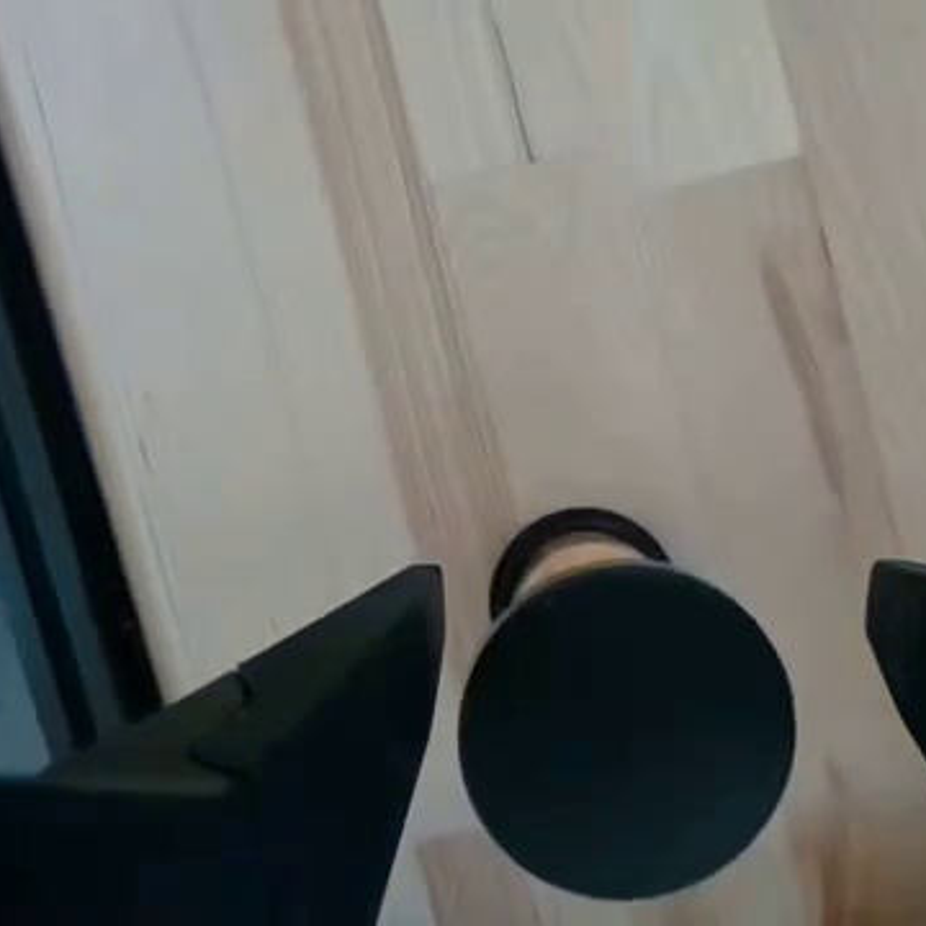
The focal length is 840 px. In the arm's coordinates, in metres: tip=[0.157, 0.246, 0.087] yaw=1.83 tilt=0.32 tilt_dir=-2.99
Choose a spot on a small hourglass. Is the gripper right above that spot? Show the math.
Small hourglass: pixel (626, 721)
Where the gripper would land: (671, 603)
Error right in the picture ≈ -0.005 m
Error up in the picture ≈ -0.016 m
Picture right, in the arm's axes = (cos(yaw), sin(yaw)) = (cos(1.83), sin(1.83)) = (-0.256, 0.967)
Picture up, in the arm's axes = (-sin(yaw), cos(yaw)) = (-0.967, -0.256)
Move = error right · picture right + error up · picture up = -0.005 · (-0.256, 0.967) + (-0.016) · (-0.967, -0.256) = (0.017, -0.001) m
Goal = tip + move = (0.157, 0.246) + (0.017, -0.001) = (0.174, 0.245) m
Distance to move = √(0.017² + (-0.001)²) = 0.017 m
Lined up (within 0.02 m)? 0.017 < 0.02, so yes
